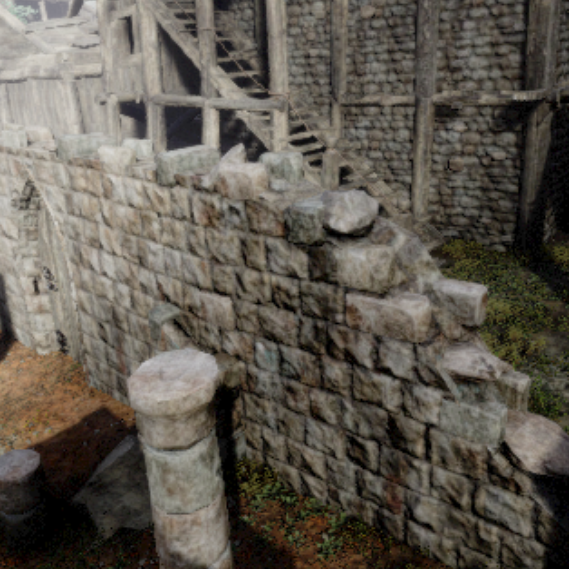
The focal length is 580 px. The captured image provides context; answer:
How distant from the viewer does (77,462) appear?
827 centimetres

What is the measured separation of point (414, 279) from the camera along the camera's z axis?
5551 millimetres

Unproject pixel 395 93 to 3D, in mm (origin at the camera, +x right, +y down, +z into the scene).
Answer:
(2587, -4480, 13856)

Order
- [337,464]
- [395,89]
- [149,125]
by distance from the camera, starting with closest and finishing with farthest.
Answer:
[337,464], [395,89], [149,125]

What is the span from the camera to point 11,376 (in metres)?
10.9

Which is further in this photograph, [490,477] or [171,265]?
[171,265]

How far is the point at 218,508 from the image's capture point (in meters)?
3.95

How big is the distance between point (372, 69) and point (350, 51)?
30.6 inches

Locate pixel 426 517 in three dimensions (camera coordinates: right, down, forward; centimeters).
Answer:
(144, 238, 595)

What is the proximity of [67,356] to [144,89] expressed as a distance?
28.0ft

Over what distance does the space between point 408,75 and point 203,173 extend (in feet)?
27.6

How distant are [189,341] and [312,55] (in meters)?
10.2

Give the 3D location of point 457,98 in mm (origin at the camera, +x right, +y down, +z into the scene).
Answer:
(3745, -4040, 12923)

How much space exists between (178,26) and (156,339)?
10.5m

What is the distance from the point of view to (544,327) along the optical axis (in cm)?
1017

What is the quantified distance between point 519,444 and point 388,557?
2.05m

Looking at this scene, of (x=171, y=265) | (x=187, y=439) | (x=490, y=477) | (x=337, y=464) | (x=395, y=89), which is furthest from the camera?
(x=395, y=89)

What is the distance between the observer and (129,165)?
7703mm

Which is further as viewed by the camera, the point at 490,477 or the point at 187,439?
the point at 490,477

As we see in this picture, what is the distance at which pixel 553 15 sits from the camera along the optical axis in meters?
11.4

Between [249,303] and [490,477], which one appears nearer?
[490,477]

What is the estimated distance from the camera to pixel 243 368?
23.5 ft

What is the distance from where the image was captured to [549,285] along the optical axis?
1151 cm
